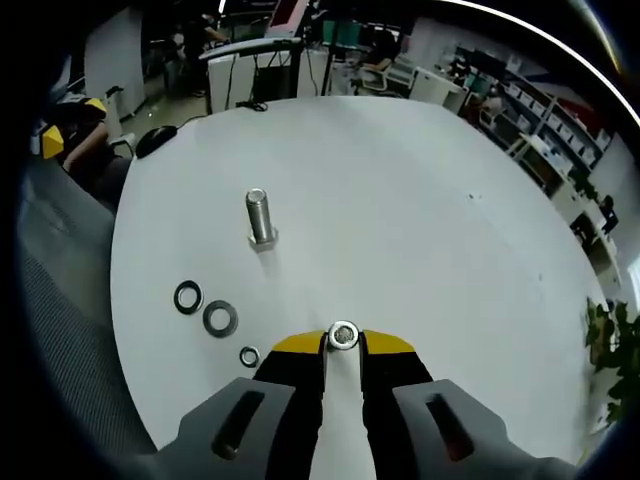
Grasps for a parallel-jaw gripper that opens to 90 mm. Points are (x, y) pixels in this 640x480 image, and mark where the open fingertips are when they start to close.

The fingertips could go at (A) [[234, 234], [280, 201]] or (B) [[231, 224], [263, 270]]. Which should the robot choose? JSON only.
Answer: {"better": "A", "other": "misses"}

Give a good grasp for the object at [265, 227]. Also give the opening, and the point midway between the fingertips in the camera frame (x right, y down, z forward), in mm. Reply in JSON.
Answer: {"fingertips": [[233, 227], [285, 211]], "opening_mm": 53, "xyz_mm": [-70, -18, 191]}

